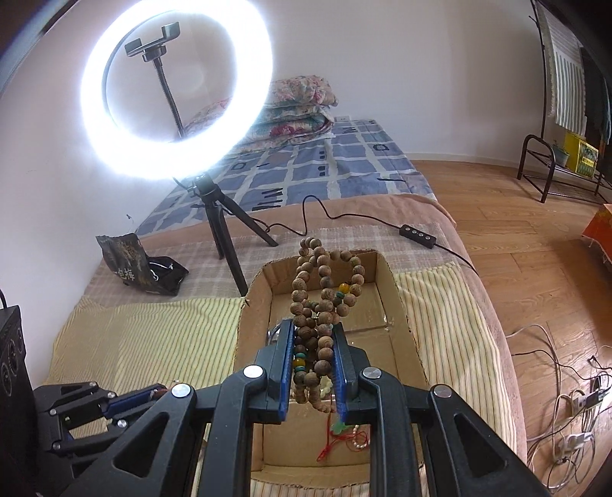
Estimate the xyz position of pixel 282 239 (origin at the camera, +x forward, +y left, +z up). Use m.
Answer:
(0.457, 0.049, 0.052)

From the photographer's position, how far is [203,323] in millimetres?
339

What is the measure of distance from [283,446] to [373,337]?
0.552 feet

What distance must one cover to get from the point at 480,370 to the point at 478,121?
5.680ft

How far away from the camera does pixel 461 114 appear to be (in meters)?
1.087

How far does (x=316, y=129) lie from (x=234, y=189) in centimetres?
50.7

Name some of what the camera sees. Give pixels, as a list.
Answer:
- bunched wooden bead strand (325, 290)

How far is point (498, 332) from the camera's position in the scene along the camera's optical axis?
24.7 centimetres

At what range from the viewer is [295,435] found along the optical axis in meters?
0.204

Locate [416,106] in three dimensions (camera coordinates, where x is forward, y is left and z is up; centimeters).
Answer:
(113.4, -69.9, 102.6)

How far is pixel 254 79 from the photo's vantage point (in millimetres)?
187

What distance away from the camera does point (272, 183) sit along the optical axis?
0.702 metres

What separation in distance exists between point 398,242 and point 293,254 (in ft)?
0.615

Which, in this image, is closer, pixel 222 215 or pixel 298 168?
pixel 222 215

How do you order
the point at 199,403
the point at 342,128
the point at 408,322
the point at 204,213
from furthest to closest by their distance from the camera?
the point at 342,128 > the point at 204,213 > the point at 408,322 > the point at 199,403

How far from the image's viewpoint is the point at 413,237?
0.385 meters

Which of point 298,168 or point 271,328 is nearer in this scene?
point 271,328

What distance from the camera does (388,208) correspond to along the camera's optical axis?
46.8 cm
